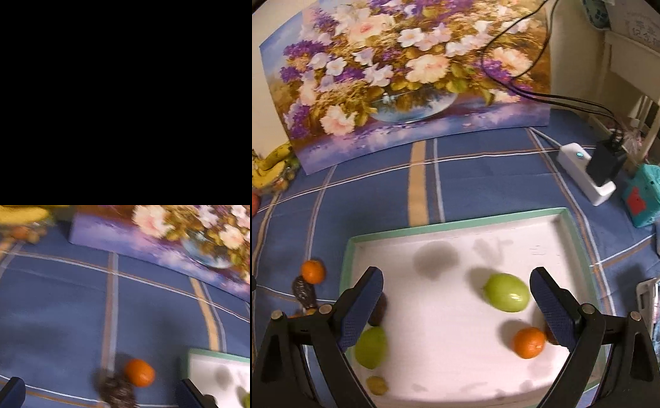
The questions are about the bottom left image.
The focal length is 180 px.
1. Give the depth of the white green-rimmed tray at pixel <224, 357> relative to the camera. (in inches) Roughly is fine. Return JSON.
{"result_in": 11}
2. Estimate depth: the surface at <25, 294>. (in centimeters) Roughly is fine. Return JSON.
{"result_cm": 24}
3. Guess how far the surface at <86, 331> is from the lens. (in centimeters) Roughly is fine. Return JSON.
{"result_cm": 24}
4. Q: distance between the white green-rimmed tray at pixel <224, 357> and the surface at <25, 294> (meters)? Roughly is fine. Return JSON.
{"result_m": 0.35}
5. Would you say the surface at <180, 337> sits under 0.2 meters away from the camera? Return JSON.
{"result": false}
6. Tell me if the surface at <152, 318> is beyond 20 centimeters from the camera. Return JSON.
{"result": true}
